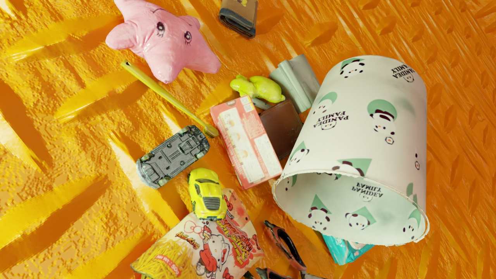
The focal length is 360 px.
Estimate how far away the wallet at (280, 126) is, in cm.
67.8
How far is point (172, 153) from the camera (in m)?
0.517
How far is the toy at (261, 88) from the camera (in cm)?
68.6
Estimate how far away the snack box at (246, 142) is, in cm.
61.5
